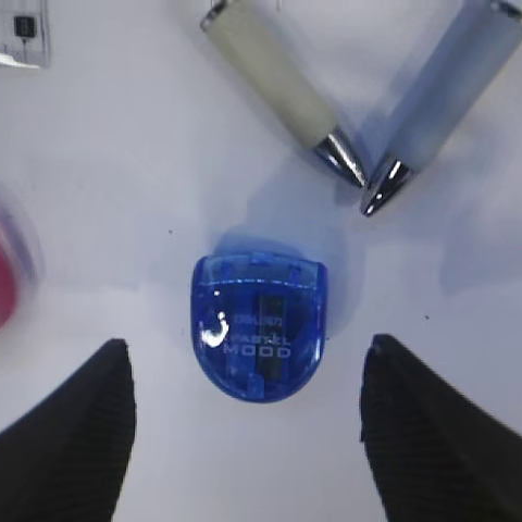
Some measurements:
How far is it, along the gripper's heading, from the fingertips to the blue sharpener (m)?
0.018 m
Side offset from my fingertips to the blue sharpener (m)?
right by 0.004 m
